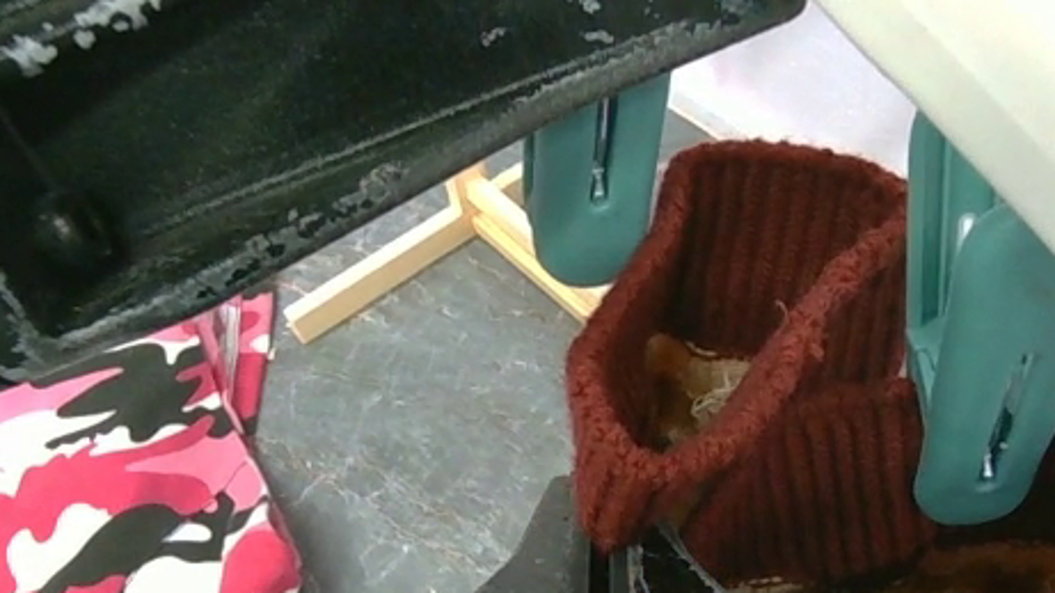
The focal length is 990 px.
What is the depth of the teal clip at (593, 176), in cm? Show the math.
True span ≈ 1.5 cm
Endpoints: (524, 167), (653, 185)
Span in the image = √((653 − 524)² + (185 − 167)²) = 130 px
Depth = focal length × true span / span in the image = 990 × 1.5 / 130 = 11.4 cm
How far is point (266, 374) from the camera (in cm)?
58.5
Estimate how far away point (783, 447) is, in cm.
13.3
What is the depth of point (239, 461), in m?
0.53
